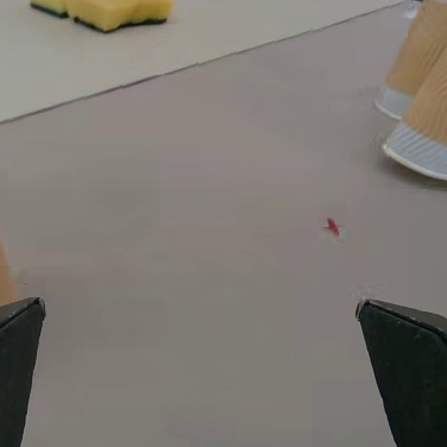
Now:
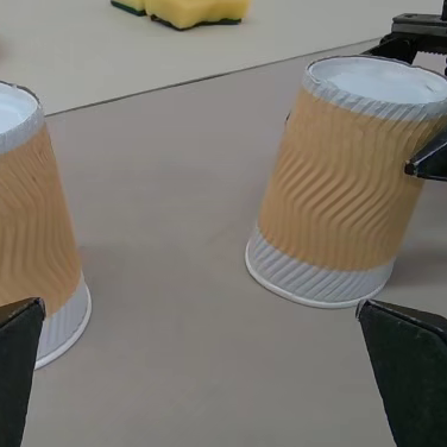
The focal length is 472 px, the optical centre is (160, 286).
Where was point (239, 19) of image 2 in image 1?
[164, 19]
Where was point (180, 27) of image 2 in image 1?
[104, 30]
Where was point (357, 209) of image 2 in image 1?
moved
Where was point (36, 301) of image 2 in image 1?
on the gripper
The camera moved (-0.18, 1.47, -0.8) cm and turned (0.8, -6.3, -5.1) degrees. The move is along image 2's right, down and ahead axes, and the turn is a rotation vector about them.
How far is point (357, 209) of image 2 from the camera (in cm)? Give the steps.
Match in image 1: it moved, so can't triangulate
Estimated depth ≈ 20.7 cm
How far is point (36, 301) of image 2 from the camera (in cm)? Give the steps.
Match in image 1: it moves with the camera, so can't triangulate
Estimated depth ≈ 10.4 cm
